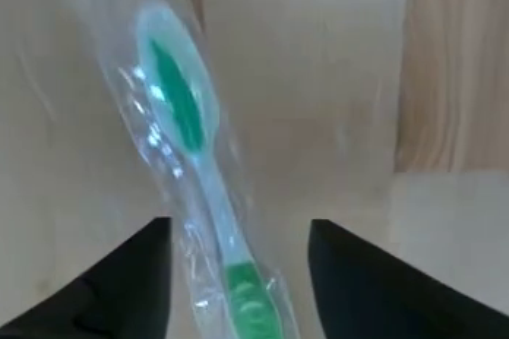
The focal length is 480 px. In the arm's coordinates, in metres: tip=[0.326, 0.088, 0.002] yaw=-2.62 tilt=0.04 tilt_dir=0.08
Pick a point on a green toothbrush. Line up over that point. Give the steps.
Green toothbrush: at (195, 132)
Going straight down, the gripper lands at: (239, 214)
Offset right in the image ≈ -0.012 m
Offset up in the image ≈ 0.022 m
Image right, in the arm's axes = (cos(yaw), sin(yaw)) = (cos(-2.62), sin(-2.62)) = (-0.867, -0.498)
Image up, in the arm's axes = (-sin(yaw), cos(yaw)) = (0.498, -0.867)
Move = offset right · image right + offset up · image up = -0.012 · (-0.867, -0.498) + 0.022 · (0.498, -0.867) = (0.021, -0.013) m
Target = tip + move = (0.326, 0.088) + (0.021, -0.013) = (0.347, 0.075) m
Distance to move = √(0.021² + (-0.013)²) = 0.025 m
Lined up before the move (within 0.02 m)? 0.025 ≥ 0.02, so no
